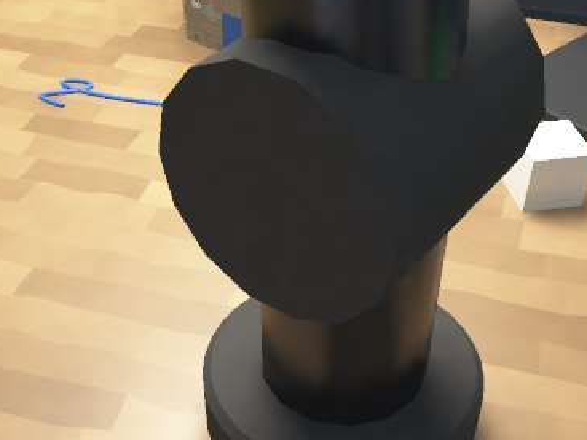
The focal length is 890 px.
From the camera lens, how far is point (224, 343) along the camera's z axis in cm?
41.3

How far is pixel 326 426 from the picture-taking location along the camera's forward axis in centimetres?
37.5

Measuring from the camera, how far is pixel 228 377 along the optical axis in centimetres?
39.7

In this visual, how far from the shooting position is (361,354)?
34.8 centimetres

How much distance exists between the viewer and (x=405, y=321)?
13.61 inches

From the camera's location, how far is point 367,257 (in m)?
0.280

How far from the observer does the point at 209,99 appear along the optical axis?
0.944 ft

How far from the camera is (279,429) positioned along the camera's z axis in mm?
373
